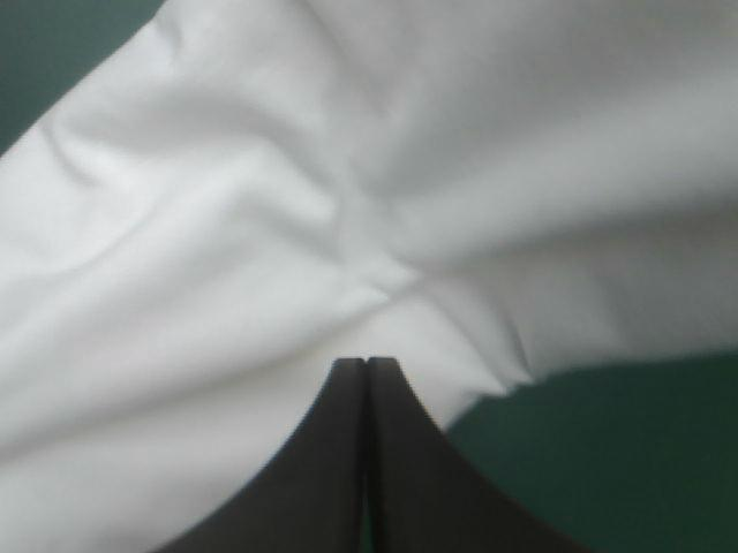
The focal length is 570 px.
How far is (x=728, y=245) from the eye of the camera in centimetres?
20.1

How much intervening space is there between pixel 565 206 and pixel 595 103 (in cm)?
3.8

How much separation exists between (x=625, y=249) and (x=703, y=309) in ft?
0.11

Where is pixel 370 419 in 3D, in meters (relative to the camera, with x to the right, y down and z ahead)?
(0.001, 0.029, 0.095)

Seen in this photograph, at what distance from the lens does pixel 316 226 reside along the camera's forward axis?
192 mm

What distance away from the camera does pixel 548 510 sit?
0.641ft

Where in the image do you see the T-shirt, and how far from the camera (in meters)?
(290,230), 0.191 meters

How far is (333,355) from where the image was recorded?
0.19 meters

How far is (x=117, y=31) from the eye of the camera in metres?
0.19

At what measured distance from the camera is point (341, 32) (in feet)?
0.64

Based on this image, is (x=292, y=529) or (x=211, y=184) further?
(x=211, y=184)

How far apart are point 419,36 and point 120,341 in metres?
0.14

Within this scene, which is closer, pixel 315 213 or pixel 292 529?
pixel 292 529

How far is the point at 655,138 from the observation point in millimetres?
196

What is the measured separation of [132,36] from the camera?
0.619 ft

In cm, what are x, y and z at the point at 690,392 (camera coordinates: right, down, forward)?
(11.4, 5.1, 20.2)

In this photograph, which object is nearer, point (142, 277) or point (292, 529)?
point (292, 529)

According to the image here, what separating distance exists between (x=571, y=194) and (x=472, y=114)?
1.71 inches
